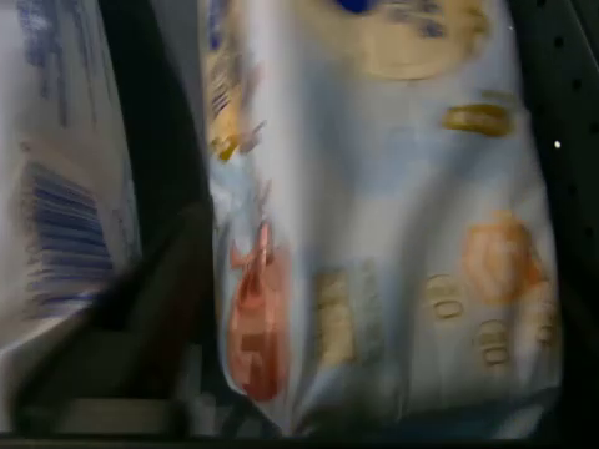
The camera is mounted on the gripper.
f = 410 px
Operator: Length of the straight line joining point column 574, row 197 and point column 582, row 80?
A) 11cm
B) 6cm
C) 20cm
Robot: B
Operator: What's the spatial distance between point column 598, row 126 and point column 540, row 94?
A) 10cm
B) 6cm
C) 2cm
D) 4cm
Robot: D
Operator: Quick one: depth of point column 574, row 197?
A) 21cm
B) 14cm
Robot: A
